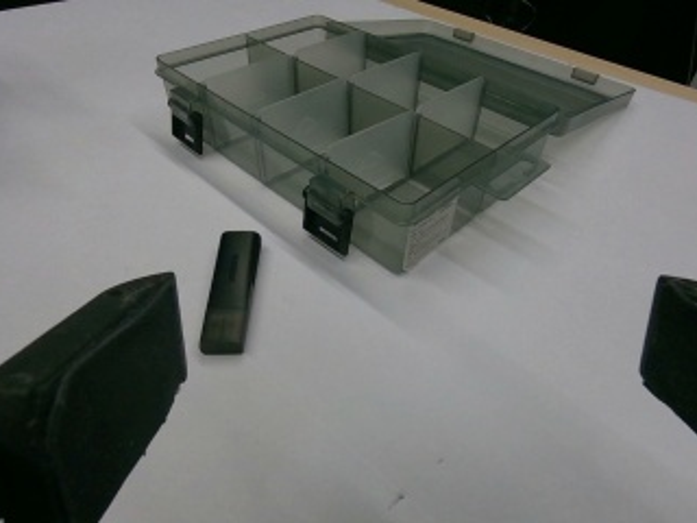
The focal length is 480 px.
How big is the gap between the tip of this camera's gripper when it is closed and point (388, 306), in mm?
89

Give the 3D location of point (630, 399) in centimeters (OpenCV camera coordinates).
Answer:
(10.4, 5.1, 16.9)

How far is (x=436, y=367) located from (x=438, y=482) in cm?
4.3

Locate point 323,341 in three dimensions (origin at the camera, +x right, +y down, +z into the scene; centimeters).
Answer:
(-1.0, 3.1, 18.7)

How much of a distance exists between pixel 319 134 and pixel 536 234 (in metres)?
0.129

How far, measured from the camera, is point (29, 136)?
29.2cm

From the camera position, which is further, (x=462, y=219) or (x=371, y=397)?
(x=462, y=219)

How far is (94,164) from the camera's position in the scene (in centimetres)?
27.2

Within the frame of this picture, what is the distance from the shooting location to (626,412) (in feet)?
0.543

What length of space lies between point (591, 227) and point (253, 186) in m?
0.180

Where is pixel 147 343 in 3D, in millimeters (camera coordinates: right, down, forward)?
(-31, 12, 74)

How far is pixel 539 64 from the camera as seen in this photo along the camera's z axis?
1.238 feet

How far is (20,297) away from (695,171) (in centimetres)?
36.6

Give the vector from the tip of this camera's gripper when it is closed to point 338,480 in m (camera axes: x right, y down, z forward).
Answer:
(-0.017, 0.062, 0.037)

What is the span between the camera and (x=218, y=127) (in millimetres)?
262

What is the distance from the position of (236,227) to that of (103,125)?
14.0cm

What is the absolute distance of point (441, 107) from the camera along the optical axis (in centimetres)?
25.2

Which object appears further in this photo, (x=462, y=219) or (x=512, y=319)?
(x=462, y=219)

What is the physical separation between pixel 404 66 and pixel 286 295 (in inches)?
6.65

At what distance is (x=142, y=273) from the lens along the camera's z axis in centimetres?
21.1

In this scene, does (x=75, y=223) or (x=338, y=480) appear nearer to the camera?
(x=338, y=480)

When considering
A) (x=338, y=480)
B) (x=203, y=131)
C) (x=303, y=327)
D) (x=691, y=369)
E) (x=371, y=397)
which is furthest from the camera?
(x=203, y=131)

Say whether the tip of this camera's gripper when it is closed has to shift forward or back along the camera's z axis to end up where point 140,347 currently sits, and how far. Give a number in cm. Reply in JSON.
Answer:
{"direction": "back", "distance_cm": 4.0}

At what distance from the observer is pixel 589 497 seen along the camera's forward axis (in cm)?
14.4

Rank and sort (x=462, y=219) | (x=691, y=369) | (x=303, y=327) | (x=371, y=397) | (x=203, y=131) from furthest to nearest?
(x=203, y=131), (x=462, y=219), (x=303, y=327), (x=371, y=397), (x=691, y=369)

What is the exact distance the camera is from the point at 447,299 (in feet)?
0.666

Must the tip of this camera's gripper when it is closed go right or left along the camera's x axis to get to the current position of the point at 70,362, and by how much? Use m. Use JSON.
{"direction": "left", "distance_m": 0.048}
